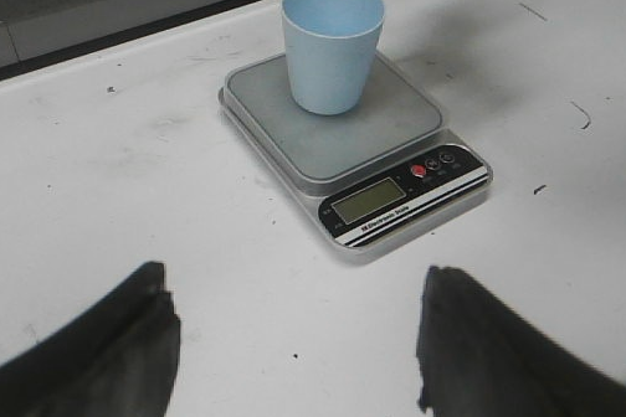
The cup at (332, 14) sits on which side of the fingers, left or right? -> My answer: right.
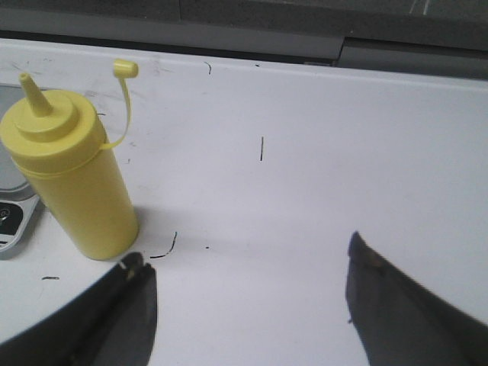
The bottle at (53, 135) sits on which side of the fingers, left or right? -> My answer: left.
